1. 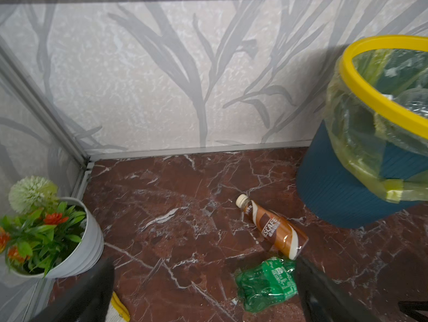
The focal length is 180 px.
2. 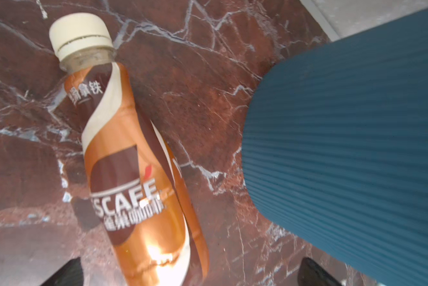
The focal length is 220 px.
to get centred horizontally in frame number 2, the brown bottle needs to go right.
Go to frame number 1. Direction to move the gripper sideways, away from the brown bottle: left.
